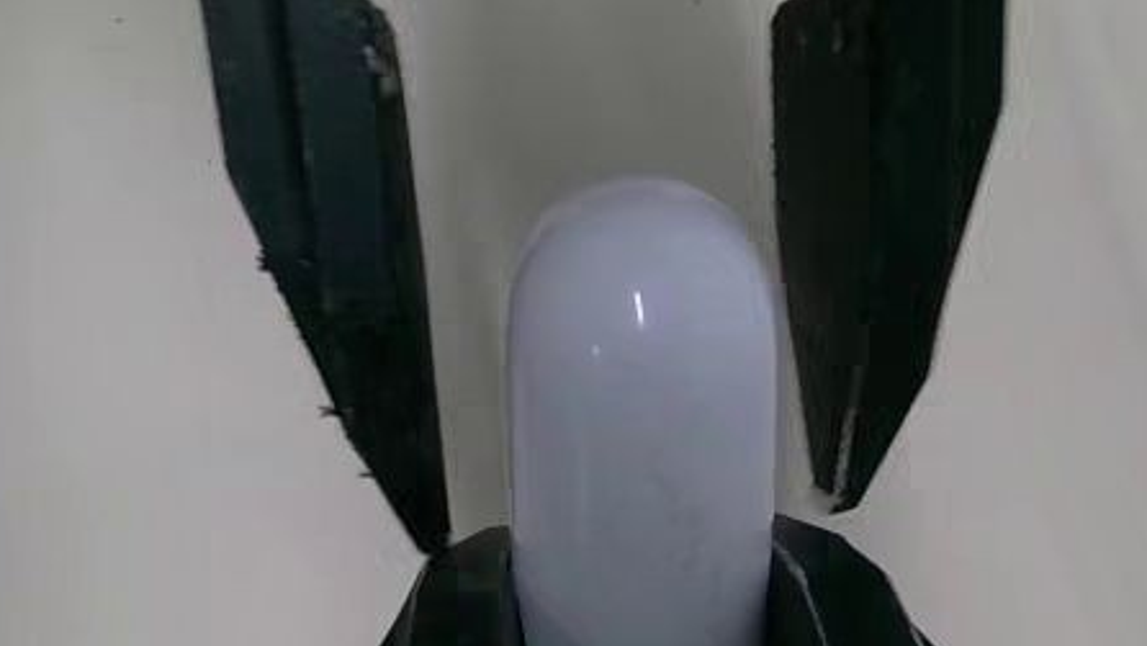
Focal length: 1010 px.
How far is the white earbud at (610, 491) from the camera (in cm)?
7.8
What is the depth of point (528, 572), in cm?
7.7
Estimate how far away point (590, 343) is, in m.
0.07
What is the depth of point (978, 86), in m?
0.08
